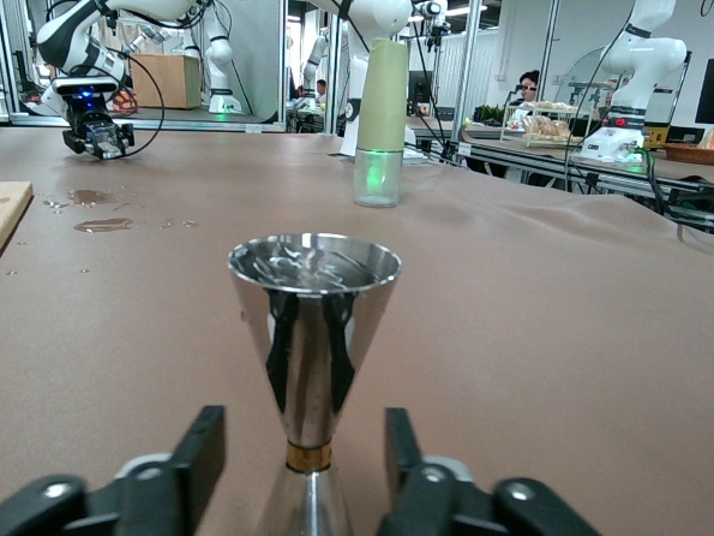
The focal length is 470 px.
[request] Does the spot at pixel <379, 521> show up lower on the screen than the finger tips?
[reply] Yes.
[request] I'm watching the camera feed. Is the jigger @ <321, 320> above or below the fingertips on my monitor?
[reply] In the photo, the jigger @ <321, 320> is above the fingertips.
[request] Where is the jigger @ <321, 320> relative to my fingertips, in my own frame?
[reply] Move 7 millimeters right, 52 millimeters up and 53 millimeters back.
